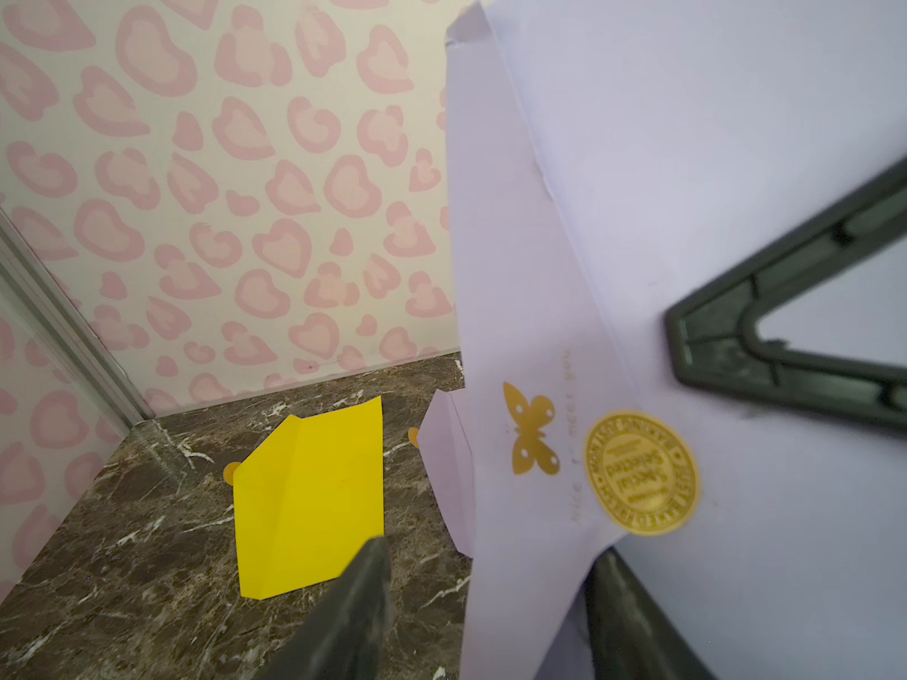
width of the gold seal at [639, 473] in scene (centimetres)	2
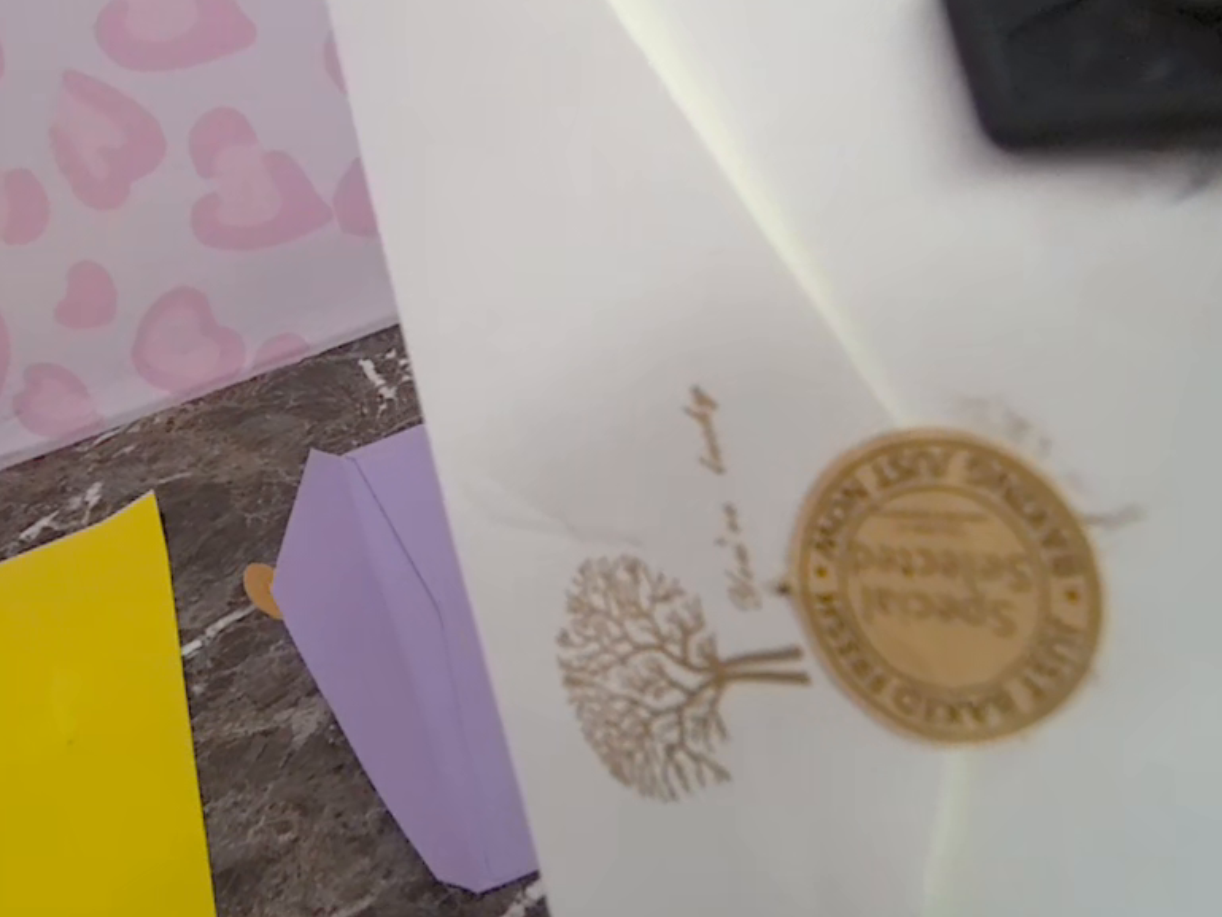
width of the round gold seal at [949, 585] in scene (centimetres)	2
